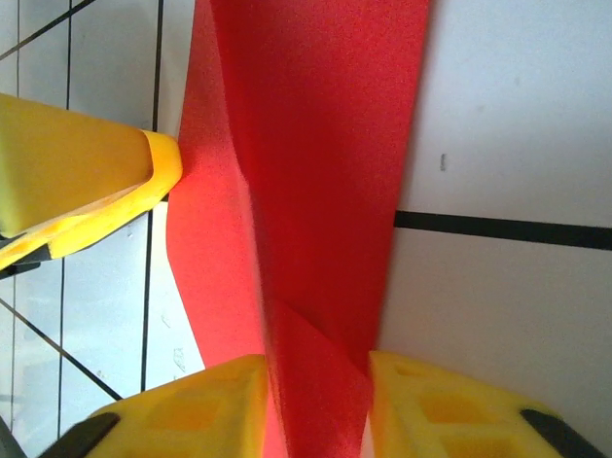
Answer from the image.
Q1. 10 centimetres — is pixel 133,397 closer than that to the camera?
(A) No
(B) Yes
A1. B

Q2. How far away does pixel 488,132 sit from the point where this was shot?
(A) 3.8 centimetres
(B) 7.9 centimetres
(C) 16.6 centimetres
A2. B

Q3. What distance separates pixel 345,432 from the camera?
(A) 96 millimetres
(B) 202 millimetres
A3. A

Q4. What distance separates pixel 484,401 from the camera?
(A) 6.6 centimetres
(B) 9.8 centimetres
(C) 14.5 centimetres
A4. A

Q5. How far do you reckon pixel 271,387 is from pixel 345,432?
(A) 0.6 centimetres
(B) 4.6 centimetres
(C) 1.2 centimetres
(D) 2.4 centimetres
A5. D

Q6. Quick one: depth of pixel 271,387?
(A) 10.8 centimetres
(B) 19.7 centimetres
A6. A

